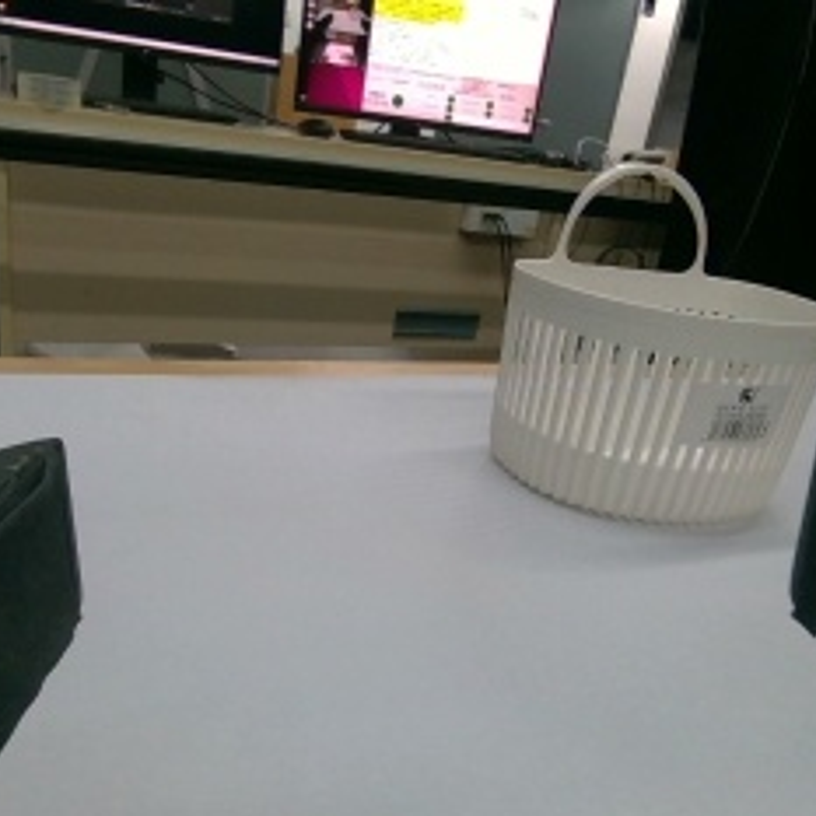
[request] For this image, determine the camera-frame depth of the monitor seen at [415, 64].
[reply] 1.781 m from the camera.
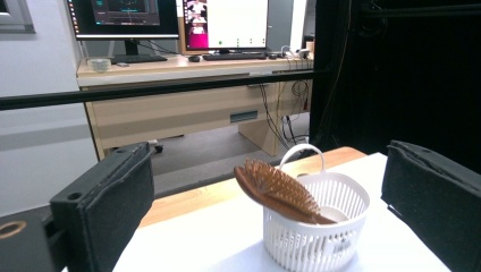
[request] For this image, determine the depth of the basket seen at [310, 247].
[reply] 0.324 m from the camera.
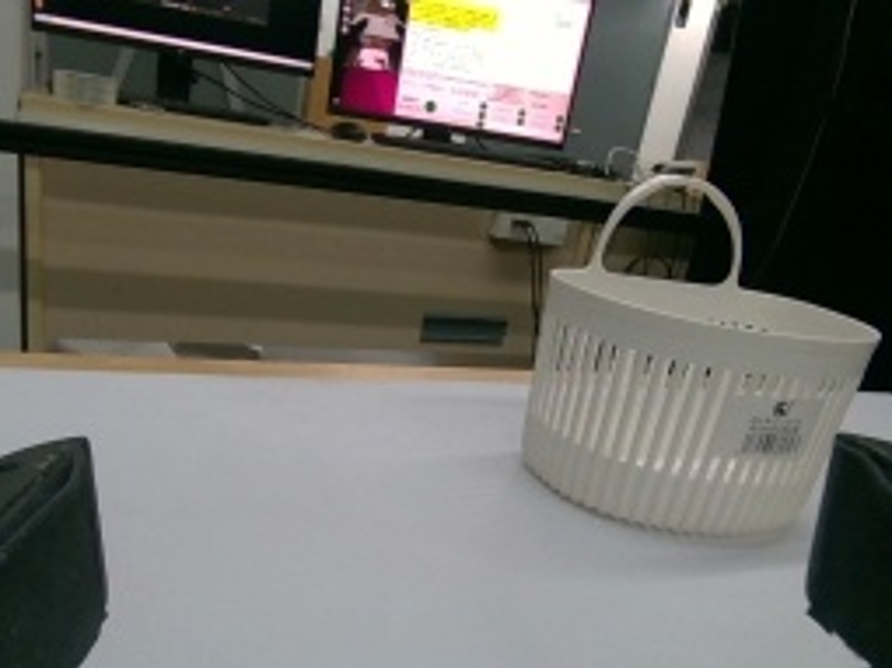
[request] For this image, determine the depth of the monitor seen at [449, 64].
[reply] 1.782 m from the camera.
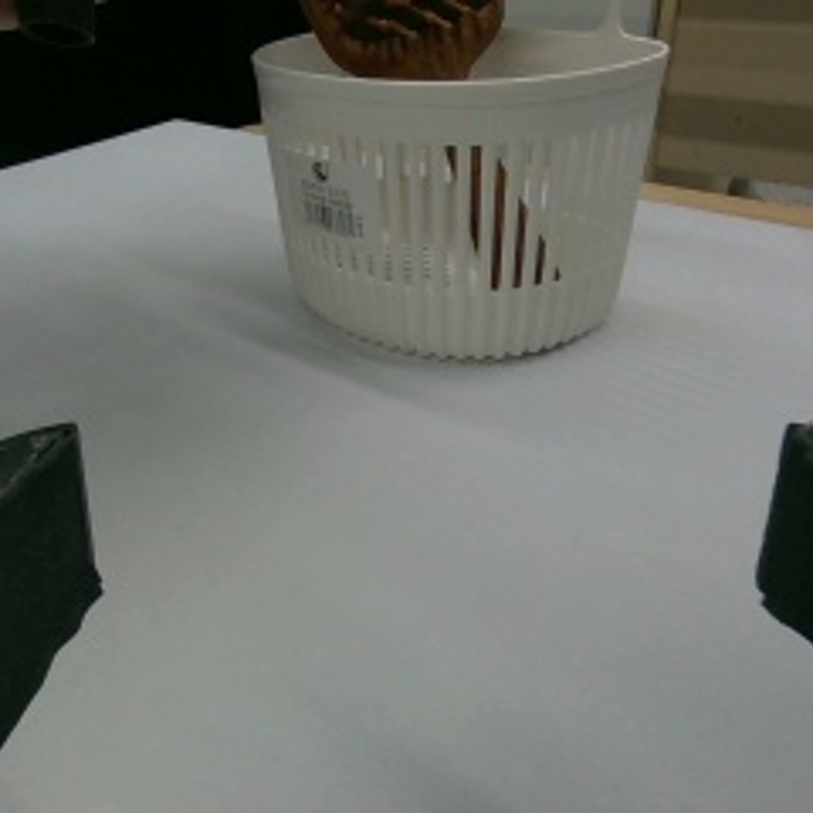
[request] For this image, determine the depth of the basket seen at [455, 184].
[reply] 0.239 m from the camera.
